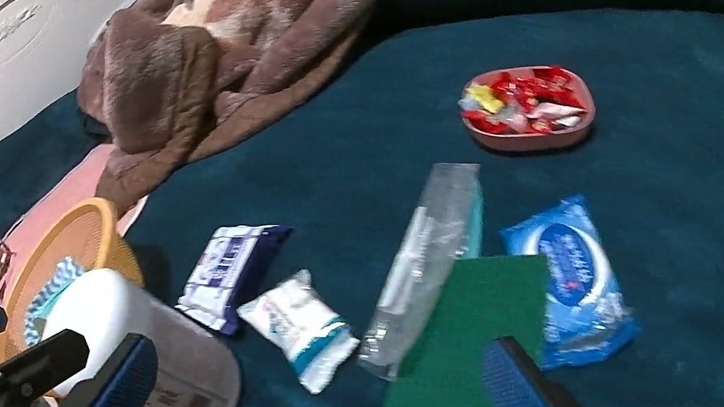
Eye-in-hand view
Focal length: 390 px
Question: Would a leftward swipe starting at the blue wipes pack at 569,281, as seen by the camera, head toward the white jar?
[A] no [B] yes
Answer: B

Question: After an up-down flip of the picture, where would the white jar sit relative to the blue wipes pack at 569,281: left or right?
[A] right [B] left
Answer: B

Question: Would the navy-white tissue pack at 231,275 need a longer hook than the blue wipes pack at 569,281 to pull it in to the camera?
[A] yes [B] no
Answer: A

